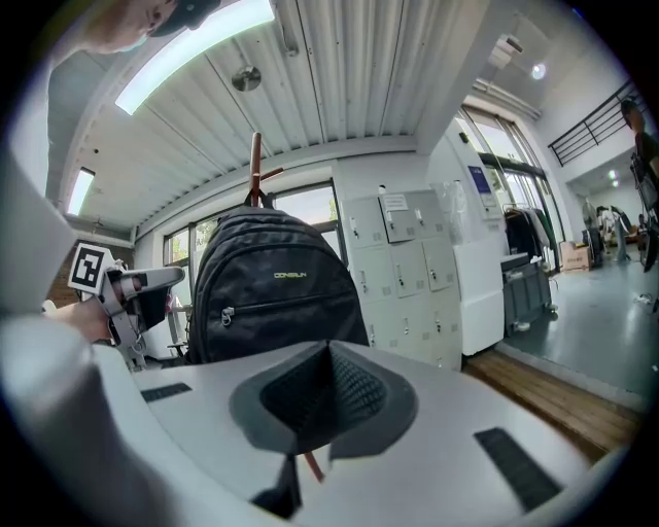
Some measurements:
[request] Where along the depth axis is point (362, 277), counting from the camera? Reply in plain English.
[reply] Roughly 1.21 meters from the viewpoint.
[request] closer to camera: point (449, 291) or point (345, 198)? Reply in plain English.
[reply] Point (449, 291) is closer.
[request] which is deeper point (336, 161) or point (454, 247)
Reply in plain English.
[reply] Probably point (336, 161).
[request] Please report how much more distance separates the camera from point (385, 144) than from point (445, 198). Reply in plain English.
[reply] About 0.37 meters further away.
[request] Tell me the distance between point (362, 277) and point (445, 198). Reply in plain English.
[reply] The distance is about 1.22 meters.
